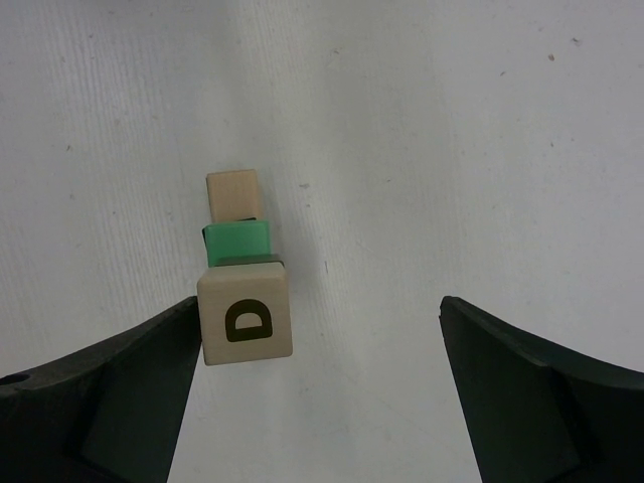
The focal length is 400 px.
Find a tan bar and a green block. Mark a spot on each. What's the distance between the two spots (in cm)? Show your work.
Tan bar: at (232, 193), depth: about 23.9 cm
Green block: at (238, 242), depth: about 18.7 cm
Gap across the image: about 3.4 cm
Depth gap = 23.9 - 18.7 = 5.2 cm
Distance = sqrt(gap across the image^2 + depth gap^2) = sqrt(3.4^2 + 5.2^2) = 6.2 cm
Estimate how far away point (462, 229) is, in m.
0.31
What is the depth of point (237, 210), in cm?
24.0
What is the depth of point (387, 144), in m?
0.30
